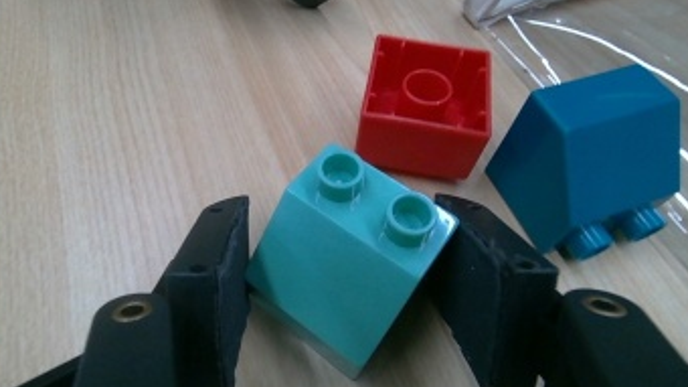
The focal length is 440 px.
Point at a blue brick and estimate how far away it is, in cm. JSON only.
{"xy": [583, 171], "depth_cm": 9.8}
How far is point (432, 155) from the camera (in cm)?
11.4
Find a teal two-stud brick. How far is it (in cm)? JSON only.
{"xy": [357, 234], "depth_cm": 7.4}
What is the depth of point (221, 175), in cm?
12.6
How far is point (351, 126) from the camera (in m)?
0.136
